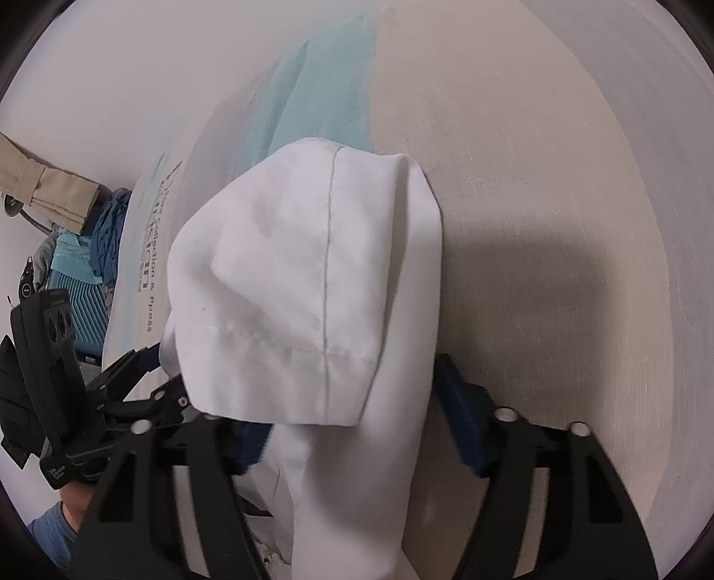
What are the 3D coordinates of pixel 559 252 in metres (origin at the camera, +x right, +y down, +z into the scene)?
(0.074, -0.015, 0.086)

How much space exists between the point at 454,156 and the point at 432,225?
41 mm

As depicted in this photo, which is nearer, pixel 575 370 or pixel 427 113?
pixel 575 370

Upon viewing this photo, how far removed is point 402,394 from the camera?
8.5cm

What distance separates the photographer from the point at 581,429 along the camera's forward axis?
0.186 ft

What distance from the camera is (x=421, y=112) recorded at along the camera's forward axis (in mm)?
128

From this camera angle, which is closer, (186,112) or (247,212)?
(247,212)

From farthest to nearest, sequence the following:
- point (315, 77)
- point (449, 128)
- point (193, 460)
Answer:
point (315, 77)
point (449, 128)
point (193, 460)

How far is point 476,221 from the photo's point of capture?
10.5 centimetres

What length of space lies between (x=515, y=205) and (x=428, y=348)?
0.068m

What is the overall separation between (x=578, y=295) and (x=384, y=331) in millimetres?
74

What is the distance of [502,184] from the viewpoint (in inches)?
3.99

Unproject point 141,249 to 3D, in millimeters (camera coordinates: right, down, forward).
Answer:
(-372, -70, 341)

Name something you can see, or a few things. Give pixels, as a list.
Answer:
- teal case (85, 308)

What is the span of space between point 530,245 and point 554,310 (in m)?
0.027

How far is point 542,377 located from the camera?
0.269 feet

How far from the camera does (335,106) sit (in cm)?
16.6

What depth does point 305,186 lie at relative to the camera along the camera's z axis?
0.313 ft
